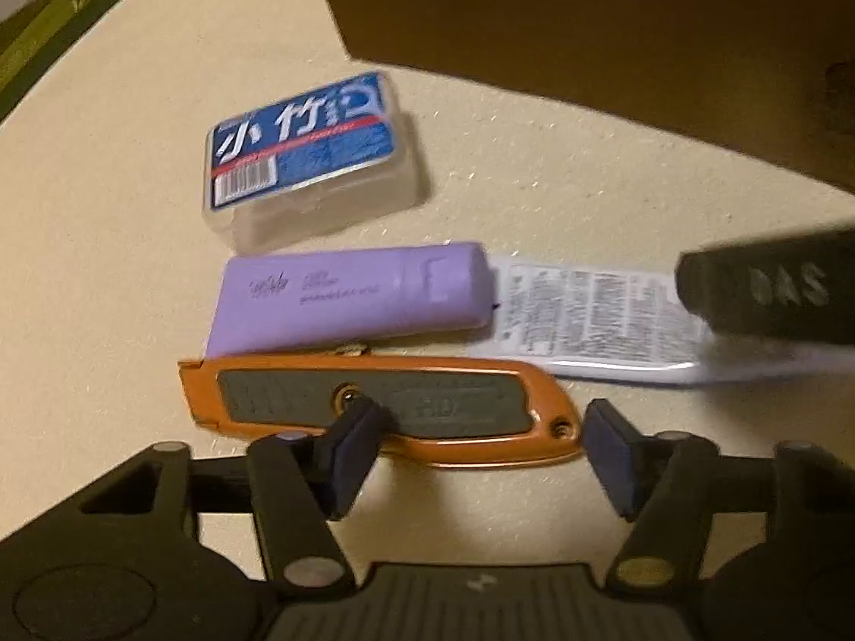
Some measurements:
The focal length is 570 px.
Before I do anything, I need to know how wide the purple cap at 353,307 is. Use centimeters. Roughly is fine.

3 centimeters

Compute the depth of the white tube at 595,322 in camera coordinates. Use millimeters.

187 millimeters

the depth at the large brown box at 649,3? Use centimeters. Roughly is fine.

18 centimeters

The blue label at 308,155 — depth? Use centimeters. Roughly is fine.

20 centimeters

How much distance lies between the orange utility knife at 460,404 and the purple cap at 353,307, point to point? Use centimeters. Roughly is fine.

5 centimeters

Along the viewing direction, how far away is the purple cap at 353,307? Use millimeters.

182 millimeters

